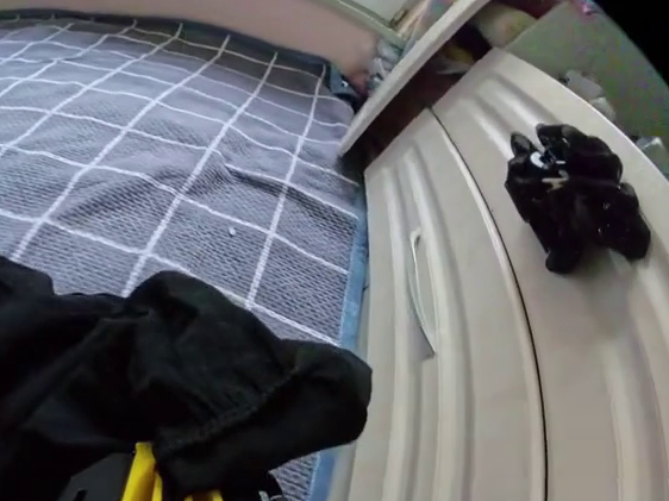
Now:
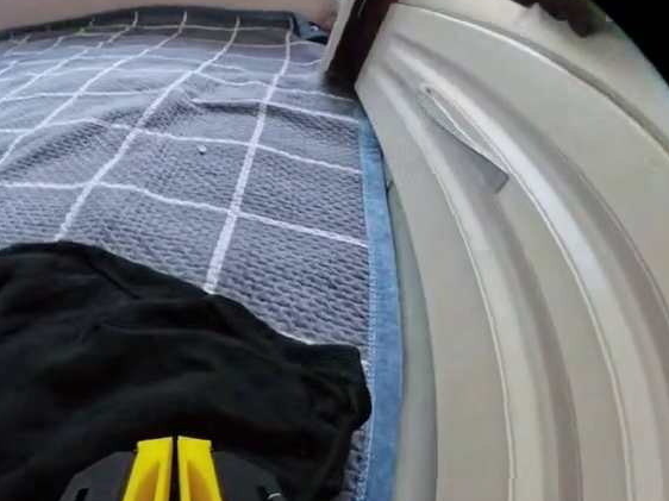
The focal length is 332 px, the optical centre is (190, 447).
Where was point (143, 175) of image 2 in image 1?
[185, 252]
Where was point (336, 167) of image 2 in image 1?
[330, 265]
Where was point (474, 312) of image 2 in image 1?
[385, 428]
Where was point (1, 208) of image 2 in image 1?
[68, 258]
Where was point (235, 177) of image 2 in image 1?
[253, 267]
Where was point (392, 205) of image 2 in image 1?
[362, 309]
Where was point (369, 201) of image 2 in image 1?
[347, 302]
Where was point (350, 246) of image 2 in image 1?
[324, 344]
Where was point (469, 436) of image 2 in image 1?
[365, 495]
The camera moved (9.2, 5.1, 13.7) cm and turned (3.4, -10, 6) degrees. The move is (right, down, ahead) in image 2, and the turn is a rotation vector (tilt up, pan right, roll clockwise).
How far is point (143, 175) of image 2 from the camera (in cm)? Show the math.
In image 1: (185, 252)
Lens distortion: too large to triangulate
Depth by eye ≈ 29.0 cm
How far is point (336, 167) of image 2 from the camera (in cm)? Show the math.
In image 1: (330, 265)
Lens distortion: too large to triangulate
Depth by eye ≈ 30.0 cm
